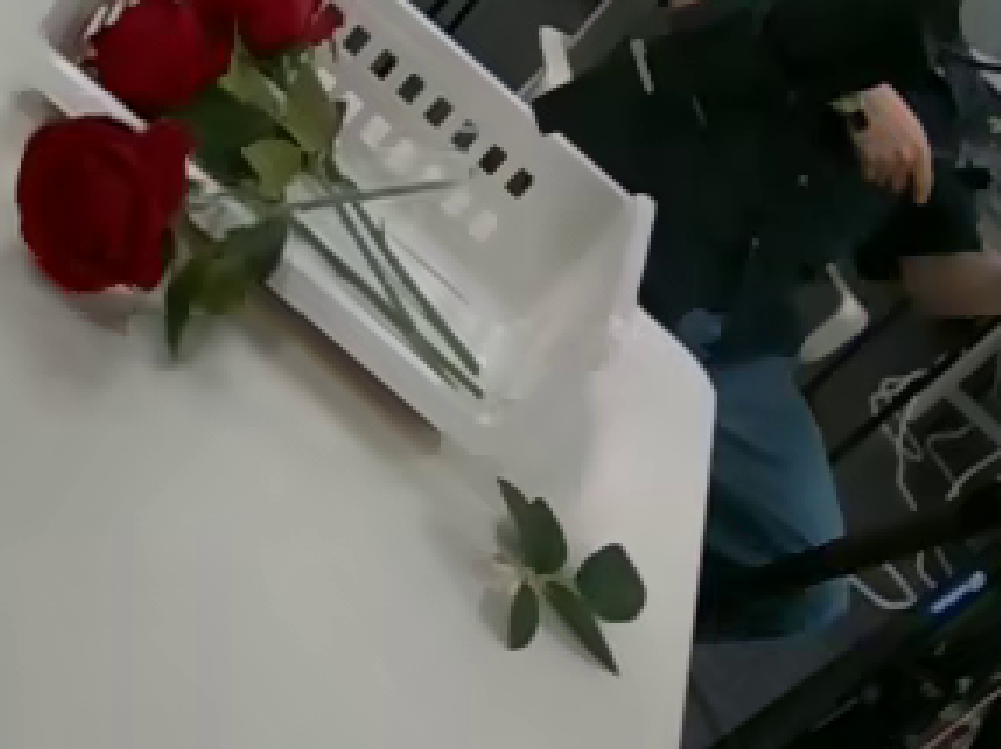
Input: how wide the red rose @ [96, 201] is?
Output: 0.072 m
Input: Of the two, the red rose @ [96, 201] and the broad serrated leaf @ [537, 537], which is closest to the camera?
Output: the red rose
